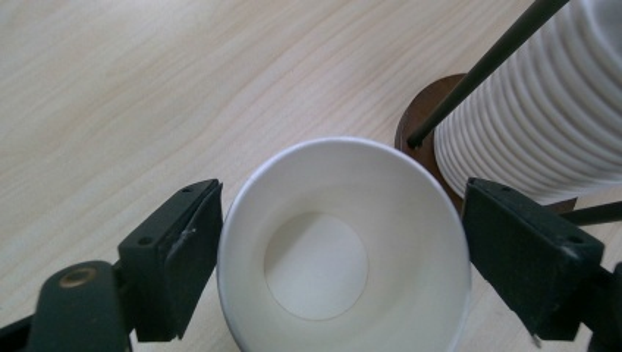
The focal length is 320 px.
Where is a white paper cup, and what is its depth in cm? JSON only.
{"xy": [346, 229], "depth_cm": 13.0}
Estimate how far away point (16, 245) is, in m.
0.15
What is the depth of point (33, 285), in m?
0.15
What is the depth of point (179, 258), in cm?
6.9
